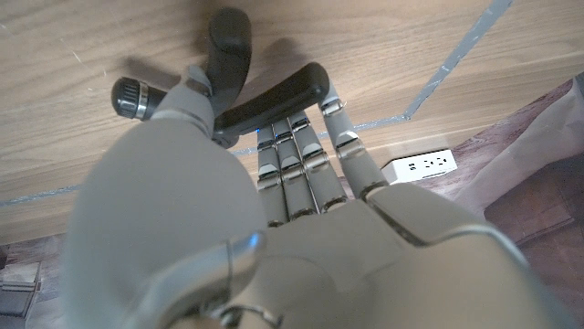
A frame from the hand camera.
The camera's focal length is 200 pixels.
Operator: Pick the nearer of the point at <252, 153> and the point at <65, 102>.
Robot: the point at <65, 102>
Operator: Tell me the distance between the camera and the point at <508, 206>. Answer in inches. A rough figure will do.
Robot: 18 inches
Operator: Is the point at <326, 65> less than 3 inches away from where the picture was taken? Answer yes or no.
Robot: no
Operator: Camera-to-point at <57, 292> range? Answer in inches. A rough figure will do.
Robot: 21 inches
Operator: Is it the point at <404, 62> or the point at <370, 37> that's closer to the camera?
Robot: the point at <370, 37>
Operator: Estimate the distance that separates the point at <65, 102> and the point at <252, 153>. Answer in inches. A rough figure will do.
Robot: 8 inches
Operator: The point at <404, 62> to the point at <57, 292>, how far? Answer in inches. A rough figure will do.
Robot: 34 inches
